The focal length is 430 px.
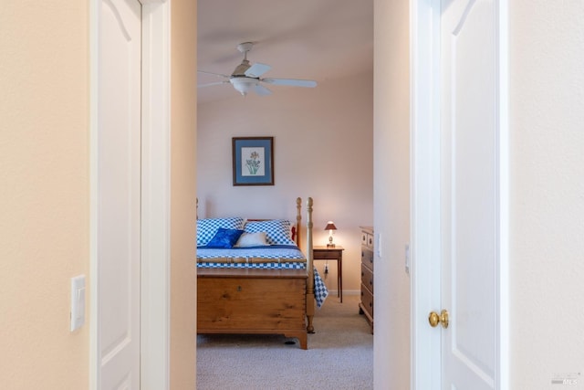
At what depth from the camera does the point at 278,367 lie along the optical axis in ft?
11.4

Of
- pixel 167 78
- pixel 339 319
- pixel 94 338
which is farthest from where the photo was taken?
pixel 339 319

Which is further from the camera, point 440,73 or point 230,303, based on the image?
point 230,303

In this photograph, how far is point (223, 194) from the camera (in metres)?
6.24

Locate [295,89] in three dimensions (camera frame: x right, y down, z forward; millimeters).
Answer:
(46, -1507, 6191)

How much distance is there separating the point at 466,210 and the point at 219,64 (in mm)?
4049

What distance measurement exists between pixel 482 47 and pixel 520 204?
52cm

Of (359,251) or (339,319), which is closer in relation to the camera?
(339,319)

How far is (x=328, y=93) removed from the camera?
624 centimetres

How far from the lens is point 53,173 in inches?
31.7

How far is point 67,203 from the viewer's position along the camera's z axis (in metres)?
0.86

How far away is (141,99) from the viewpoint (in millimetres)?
1534

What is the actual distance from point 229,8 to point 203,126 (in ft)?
10.1

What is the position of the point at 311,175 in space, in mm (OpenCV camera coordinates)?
(283, -277, 6223)

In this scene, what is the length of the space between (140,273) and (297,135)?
4896mm

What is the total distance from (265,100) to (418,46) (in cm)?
492

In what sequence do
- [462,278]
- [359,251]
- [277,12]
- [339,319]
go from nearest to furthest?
[462,278] < [277,12] < [339,319] < [359,251]

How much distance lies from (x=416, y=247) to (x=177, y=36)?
1.23 m

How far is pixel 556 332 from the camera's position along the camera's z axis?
2.26 feet

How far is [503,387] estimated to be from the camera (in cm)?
85

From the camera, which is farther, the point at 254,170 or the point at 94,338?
the point at 254,170

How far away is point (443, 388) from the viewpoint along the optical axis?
1.39 m

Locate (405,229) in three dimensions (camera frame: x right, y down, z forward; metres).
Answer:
(0.42, 0.13, 1.60)
